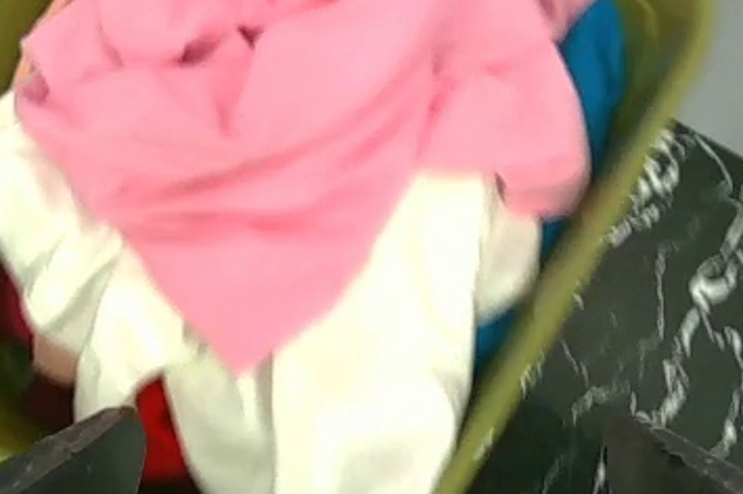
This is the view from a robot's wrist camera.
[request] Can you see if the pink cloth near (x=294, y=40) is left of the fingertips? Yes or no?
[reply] yes
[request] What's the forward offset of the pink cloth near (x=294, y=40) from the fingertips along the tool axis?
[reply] about 19.5 cm
